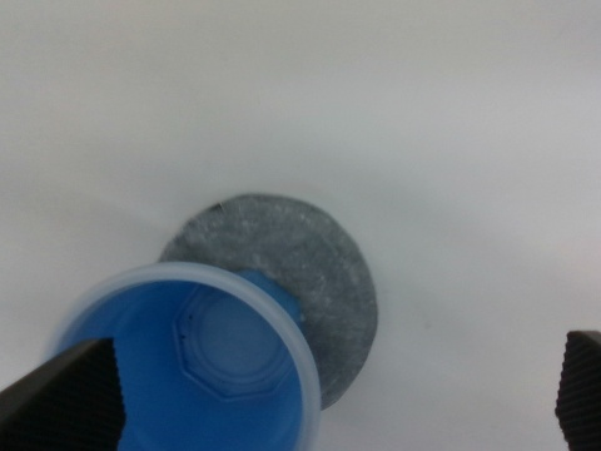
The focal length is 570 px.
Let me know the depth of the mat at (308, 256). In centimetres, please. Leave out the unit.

21.4

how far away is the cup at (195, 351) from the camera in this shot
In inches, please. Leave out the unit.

8.8

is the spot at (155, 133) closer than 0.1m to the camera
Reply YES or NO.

NO

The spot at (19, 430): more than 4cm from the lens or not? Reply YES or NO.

YES

